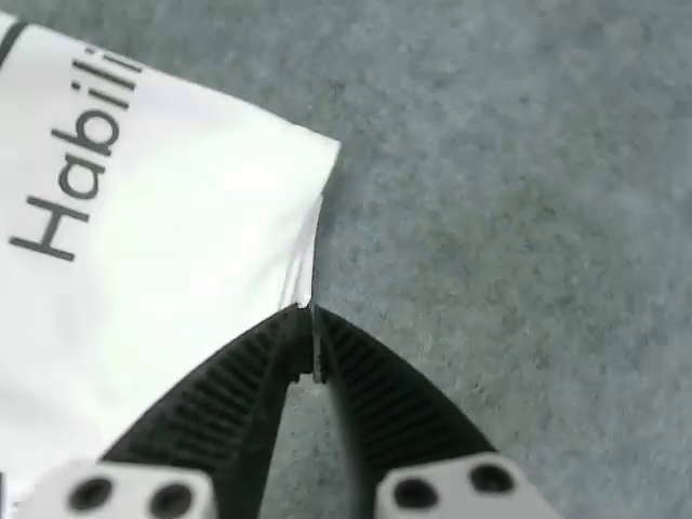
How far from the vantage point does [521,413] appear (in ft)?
0.758

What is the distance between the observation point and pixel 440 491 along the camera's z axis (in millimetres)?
75

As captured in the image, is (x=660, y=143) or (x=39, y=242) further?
(x=660, y=143)

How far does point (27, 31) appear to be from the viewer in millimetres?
157

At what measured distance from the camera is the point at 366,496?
0.262 feet

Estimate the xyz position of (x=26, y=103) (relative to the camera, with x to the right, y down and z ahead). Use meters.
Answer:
(-0.100, -0.048, 0.158)

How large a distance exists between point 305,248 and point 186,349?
57 millimetres

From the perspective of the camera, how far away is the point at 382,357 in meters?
0.111

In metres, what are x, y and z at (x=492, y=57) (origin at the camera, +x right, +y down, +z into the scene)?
(0.063, -0.081, 0.204)

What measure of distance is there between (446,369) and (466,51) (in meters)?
0.135

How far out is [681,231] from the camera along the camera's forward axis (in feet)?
0.771

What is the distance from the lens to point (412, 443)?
0.087 metres

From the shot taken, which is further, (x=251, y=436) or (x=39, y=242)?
(x=39, y=242)

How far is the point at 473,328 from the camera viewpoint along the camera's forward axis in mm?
220

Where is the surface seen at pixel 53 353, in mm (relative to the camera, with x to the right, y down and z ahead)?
(-98, 34, 168)

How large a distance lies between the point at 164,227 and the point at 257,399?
0.095 meters

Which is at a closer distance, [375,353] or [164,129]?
[375,353]

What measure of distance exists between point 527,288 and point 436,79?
0.100 metres

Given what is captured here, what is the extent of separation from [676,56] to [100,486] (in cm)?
26.8

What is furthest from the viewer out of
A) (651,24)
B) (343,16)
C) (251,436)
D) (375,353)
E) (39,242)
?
(651,24)

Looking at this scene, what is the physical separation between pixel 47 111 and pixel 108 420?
0.107m

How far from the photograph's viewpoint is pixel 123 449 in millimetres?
83

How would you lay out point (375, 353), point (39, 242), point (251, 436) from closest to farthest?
point (251, 436), point (375, 353), point (39, 242)
